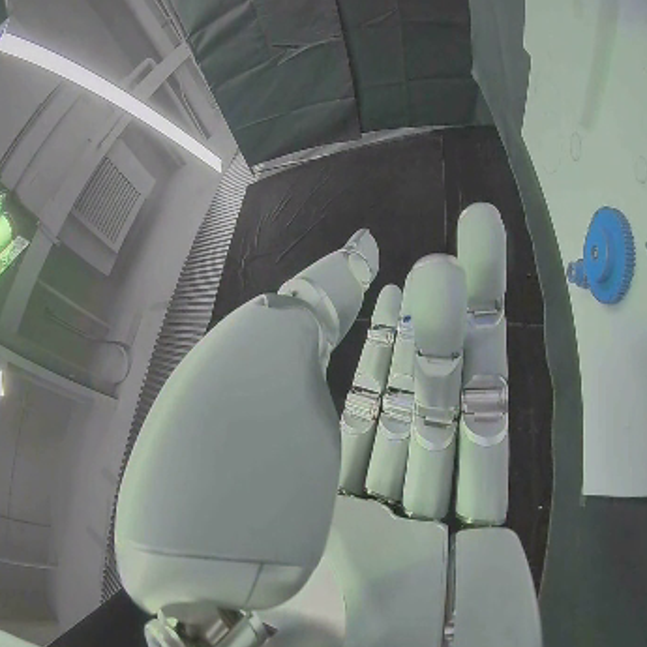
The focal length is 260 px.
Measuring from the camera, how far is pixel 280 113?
3.573 feet

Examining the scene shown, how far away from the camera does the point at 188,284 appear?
1.28 m

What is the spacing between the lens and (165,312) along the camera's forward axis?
4.227 ft

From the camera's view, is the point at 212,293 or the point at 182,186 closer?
the point at 212,293

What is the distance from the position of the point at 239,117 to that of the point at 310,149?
398mm

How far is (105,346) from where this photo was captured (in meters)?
1.28

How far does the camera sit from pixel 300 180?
1.20 metres

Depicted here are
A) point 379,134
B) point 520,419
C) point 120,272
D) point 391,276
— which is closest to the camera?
point 520,419

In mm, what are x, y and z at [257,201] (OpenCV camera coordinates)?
(-345, -525, 1282)

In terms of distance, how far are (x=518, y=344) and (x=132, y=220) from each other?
221.5 cm

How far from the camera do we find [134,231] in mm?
1517

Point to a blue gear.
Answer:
(608, 250)

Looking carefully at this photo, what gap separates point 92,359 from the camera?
1.21 meters

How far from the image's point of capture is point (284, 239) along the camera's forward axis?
3.552 feet

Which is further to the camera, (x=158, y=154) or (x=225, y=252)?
(x=158, y=154)

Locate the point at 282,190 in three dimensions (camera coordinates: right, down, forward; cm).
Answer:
(-20.6, -54.7, 123.1)

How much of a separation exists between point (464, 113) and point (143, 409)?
1.96 metres

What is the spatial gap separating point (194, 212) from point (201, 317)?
0.82m
